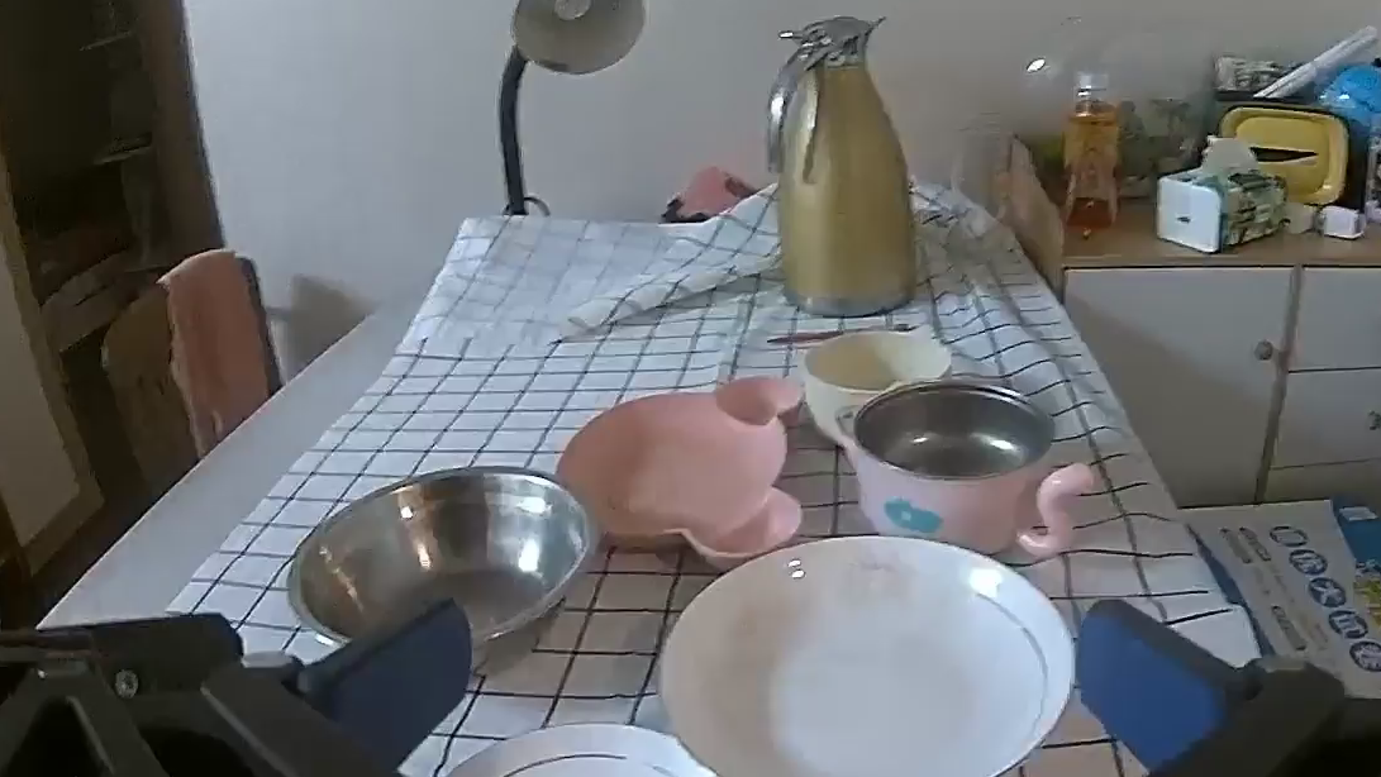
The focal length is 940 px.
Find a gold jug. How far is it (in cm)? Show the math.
Location: (843, 200)
Edges: (780, 175), (903, 160)
Size in the image = √((903 − 780)² + (175 − 160)²) = 124 px
Actual size ≈ 12.6 cm
Depth = focal length × actual size / size in the image = 940 × 12.6 / 124 = 95.5 cm
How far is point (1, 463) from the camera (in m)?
1.682
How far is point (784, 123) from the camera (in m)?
0.901
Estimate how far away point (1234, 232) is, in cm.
99.8
